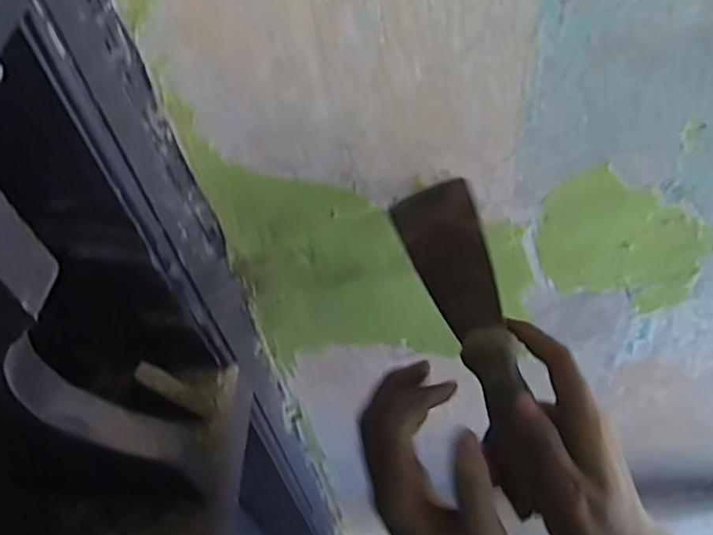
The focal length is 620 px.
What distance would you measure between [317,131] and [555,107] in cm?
11.8

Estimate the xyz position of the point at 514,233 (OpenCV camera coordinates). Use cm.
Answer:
(9.5, -2.1, 37.0)

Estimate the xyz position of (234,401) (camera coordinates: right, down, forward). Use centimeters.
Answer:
(-8.2, 9.0, 42.3)

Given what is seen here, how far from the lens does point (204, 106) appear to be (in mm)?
307

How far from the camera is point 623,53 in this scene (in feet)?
0.89

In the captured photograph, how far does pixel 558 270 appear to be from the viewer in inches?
15.68

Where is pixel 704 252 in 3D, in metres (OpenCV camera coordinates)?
(0.216, -0.009, 0.375)

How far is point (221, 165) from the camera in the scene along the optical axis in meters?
0.34

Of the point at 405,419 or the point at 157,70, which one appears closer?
the point at 157,70

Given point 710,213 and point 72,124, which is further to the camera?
point 710,213

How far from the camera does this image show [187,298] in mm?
362

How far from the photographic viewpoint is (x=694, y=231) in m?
0.36

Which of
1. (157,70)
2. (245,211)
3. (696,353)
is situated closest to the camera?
(157,70)

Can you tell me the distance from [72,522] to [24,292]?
23.0cm

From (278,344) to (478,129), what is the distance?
0.830 ft

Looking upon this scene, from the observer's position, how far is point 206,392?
41.4 centimetres

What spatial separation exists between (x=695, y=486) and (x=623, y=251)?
54.5 centimetres

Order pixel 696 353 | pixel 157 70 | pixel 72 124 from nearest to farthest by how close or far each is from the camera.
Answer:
pixel 72 124 → pixel 157 70 → pixel 696 353

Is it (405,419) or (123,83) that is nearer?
(123,83)

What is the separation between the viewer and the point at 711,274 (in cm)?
39.3

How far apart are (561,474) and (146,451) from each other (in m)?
0.21

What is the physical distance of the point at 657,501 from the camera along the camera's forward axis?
794mm

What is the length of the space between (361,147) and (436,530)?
0.20 metres
